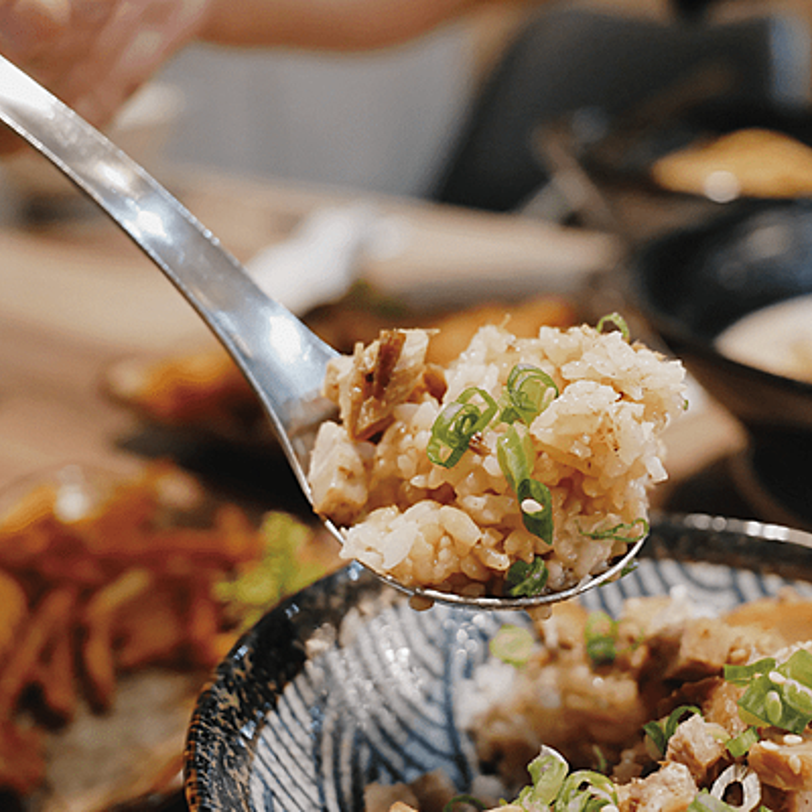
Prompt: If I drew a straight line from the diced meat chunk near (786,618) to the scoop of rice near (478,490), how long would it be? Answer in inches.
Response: 2.6

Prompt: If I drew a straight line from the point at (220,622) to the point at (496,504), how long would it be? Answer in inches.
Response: 4.9

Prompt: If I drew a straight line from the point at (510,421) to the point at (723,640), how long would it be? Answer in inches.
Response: 2.2

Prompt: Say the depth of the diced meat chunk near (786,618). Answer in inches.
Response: 11.0

